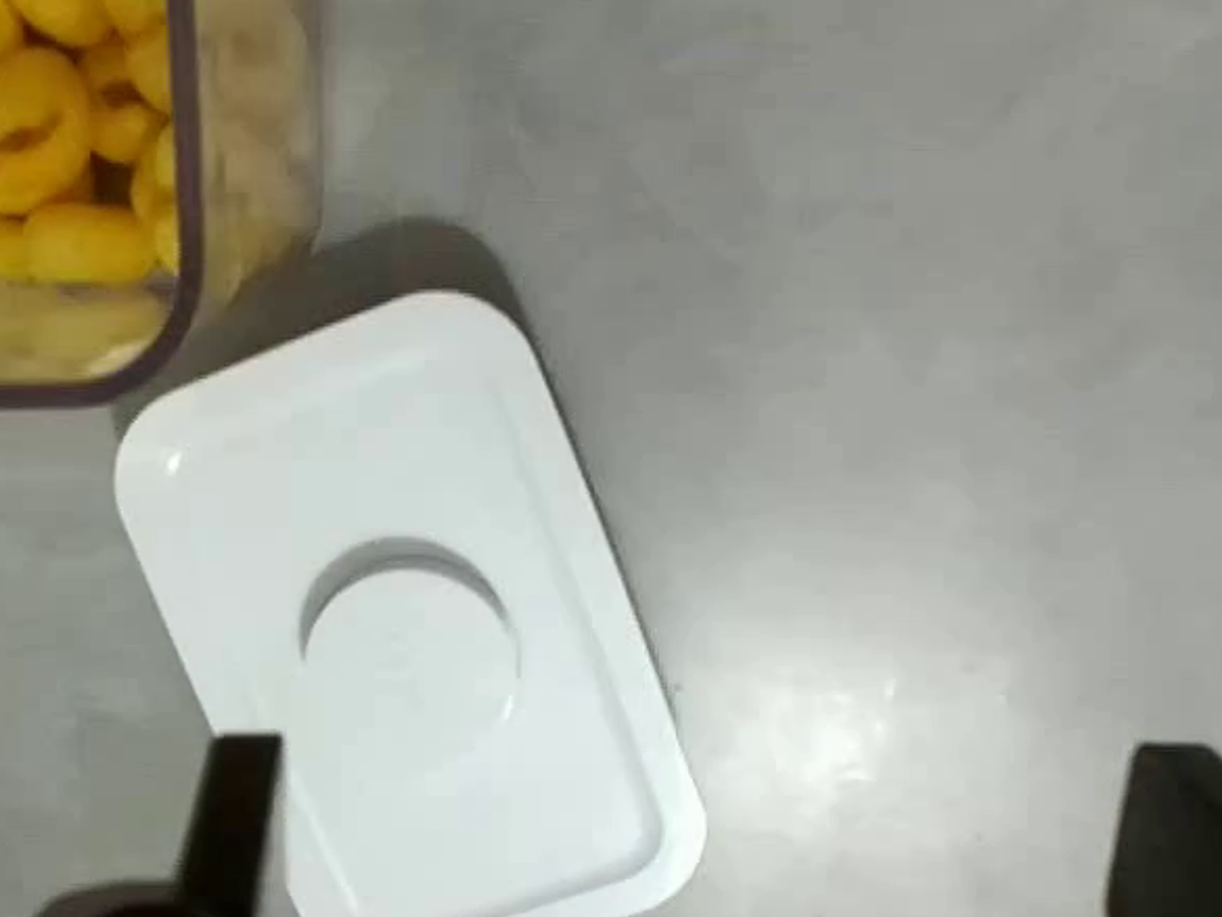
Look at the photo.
the round button depth from viewpoint	384 millimetres
width across the round button	53 millimetres
